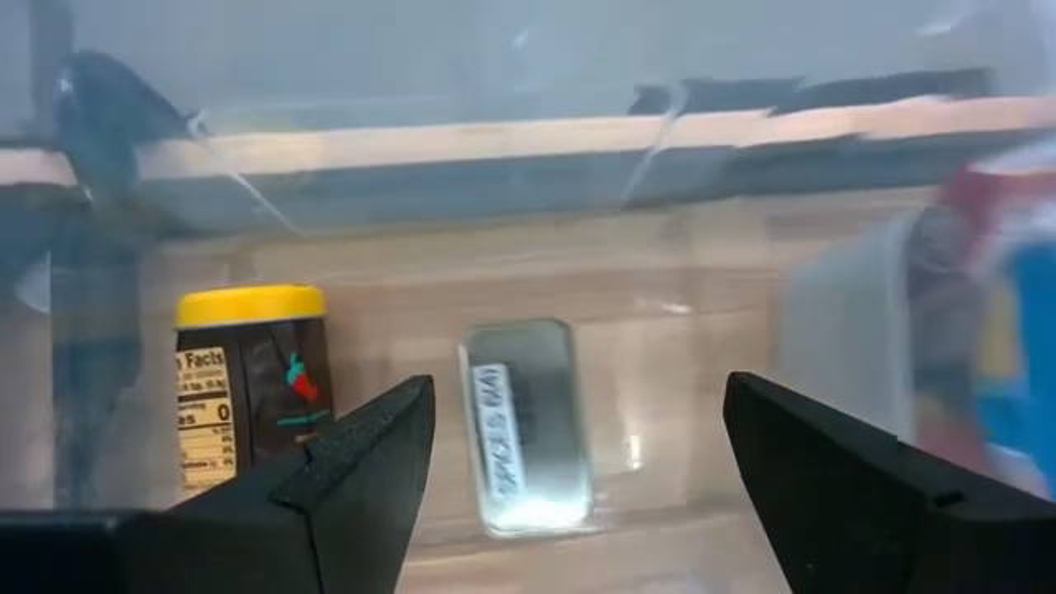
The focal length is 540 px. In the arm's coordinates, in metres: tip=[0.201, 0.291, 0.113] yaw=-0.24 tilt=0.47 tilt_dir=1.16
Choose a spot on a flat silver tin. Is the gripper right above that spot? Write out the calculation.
Flat silver tin: pixel (527, 424)
Spot straight below the gripper: (533, 378)
Offset right in the image: about -0.002 m
Offset up in the image: about -0.020 m
Image right, in the arm's axes = (cos(yaw), sin(yaw)) = (cos(-0.24), sin(-0.24)) = (0.971, -0.238)
Image up, in the arm's axes = (-sin(yaw), cos(yaw)) = (0.238, 0.971)
Move = offset right * image right + offset up * image up = -0.002 * (0.971, -0.238) + (-0.020) * (0.238, 0.971) = (-0.007, -0.019) m
New position = tip + move = (0.201, 0.291) + (-0.007, -0.019) = (0.194, 0.272) m
Distance to move = sqrt((-0.007)^2 + (-0.019)^2) = 0.02025 m
Lined up (within 0.02 m)? 0.02025 >= 0.02, so no
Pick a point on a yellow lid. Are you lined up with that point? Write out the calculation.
Yellow lid: pixel (251, 306)
Spot straight below the gripper: (533, 378)
Offset right in the image: about -0.098 m
Offset up in the image: about 0.026 m
Image right, in the arm's axes = (cos(yaw), sin(yaw)) = (cos(-0.24), sin(-0.24)) = (0.971, -0.238)
Image up, in the arm's axes = (-sin(yaw), cos(yaw)) = (0.238, 0.971)
Move = offset right * image right + offset up * image up = -0.098 * (0.971, -0.238) + 0.026 * (0.238, 0.971) = (-0.089, 0.049) m
New position = tip + move = (0.201, 0.291) + (-0.089, 0.049) = (0.112, 0.340) m
Distance to move = sqrt((-0.089)^2 + 0.049^2) = 0.102 m
Lined up (within 0.02 m)? 0.102 >= 0.02, so no
